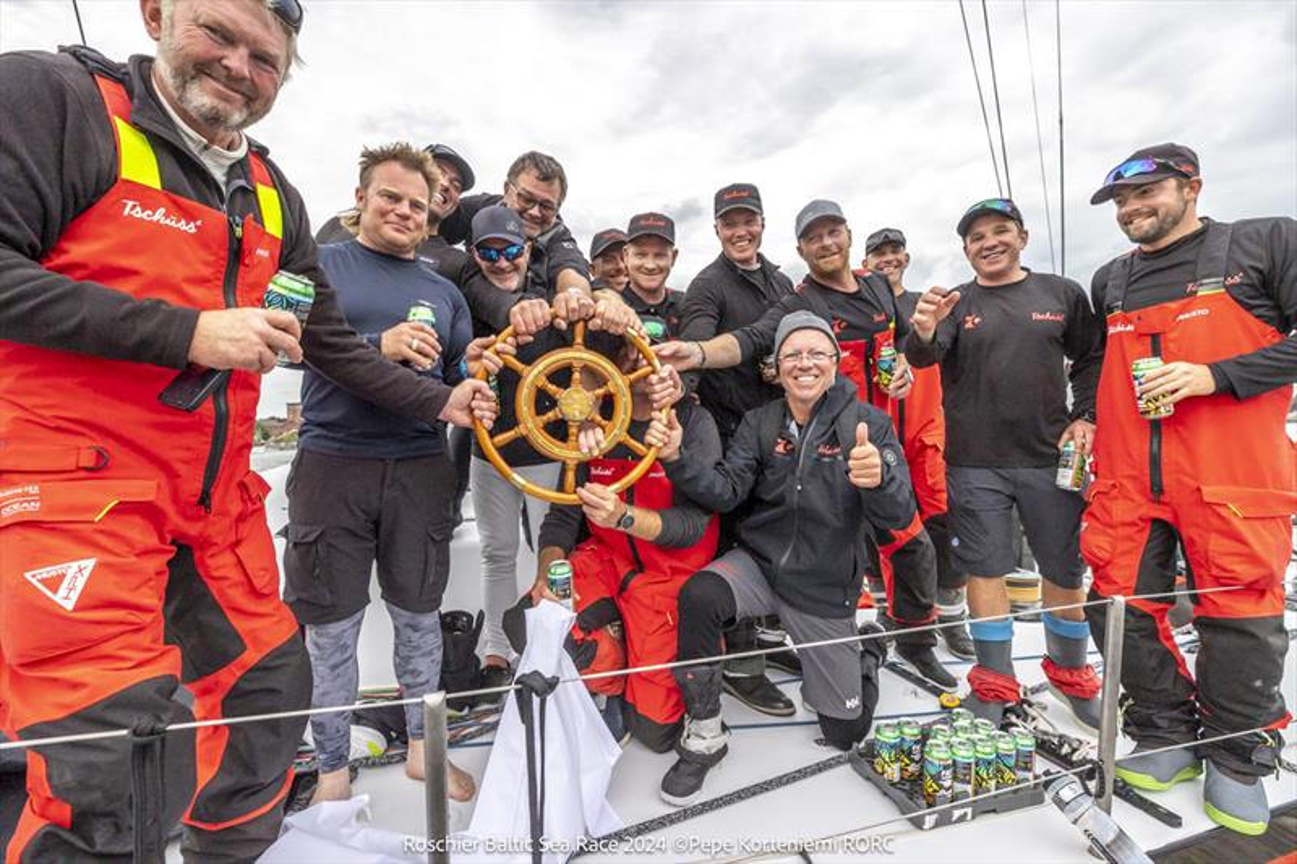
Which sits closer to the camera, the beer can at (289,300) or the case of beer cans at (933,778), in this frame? The beer can
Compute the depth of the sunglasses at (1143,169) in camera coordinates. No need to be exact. Approximately 1.6 m
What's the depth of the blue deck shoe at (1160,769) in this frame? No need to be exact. Approximately 1.6 m
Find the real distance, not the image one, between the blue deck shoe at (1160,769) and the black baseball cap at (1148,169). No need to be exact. Approximately 1.2 m
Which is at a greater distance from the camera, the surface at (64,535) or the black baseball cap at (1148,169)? The black baseball cap at (1148,169)
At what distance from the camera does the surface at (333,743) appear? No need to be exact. Approximately 1.5 m
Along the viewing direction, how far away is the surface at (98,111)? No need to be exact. Approximately 1.0 m
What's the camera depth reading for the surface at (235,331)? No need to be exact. Approximately 1.0 m
